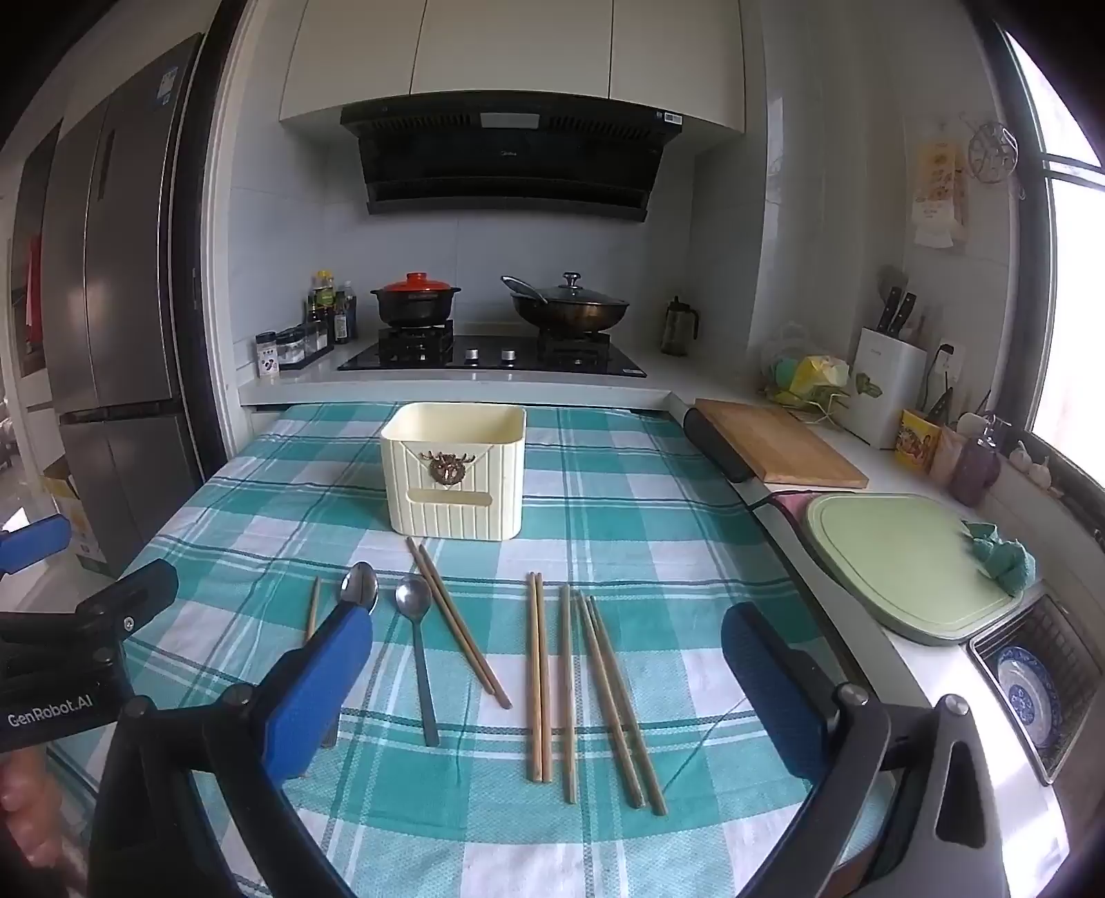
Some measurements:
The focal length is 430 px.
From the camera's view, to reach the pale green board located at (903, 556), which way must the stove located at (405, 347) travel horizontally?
right

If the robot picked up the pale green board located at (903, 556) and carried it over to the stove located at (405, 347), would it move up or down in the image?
up

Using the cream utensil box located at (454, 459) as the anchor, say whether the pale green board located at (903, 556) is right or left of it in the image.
right

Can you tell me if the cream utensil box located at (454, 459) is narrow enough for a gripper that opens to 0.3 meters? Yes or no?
yes

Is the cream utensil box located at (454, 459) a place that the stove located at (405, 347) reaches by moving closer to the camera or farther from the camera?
closer

